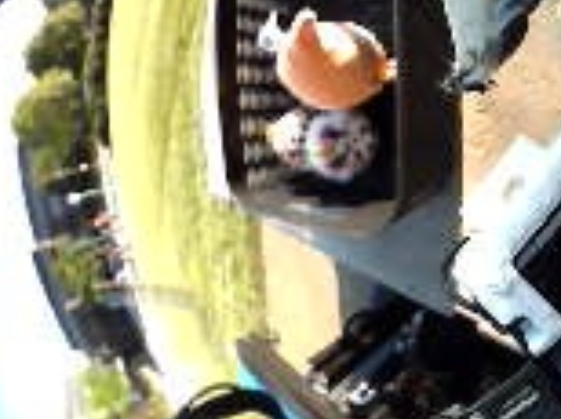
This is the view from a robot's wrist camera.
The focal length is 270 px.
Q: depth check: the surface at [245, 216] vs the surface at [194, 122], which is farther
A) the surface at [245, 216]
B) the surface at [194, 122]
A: B
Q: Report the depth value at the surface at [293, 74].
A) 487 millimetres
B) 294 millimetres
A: B
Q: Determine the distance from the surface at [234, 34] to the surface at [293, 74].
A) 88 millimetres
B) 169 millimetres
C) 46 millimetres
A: B
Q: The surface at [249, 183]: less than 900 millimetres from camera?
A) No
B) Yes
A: B
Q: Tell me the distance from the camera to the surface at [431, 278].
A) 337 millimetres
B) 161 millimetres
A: A
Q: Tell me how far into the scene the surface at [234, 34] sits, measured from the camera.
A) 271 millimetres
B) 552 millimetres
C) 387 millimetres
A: C
